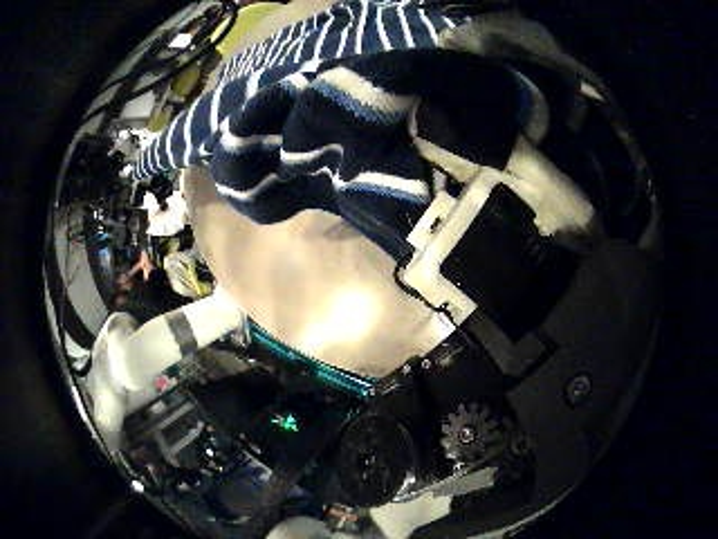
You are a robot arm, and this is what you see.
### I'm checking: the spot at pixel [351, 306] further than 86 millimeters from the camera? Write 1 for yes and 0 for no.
1

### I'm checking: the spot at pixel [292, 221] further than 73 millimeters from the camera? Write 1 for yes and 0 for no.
1

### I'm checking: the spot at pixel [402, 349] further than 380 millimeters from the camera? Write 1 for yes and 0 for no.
0

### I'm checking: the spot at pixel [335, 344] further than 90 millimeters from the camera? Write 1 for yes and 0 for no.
1

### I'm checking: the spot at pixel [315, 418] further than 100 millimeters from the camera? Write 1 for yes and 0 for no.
1

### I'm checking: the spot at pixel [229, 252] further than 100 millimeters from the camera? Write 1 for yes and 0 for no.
1

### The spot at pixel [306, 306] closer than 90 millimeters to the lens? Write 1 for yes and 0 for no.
0

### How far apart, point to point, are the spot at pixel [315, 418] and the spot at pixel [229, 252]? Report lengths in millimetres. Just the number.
329

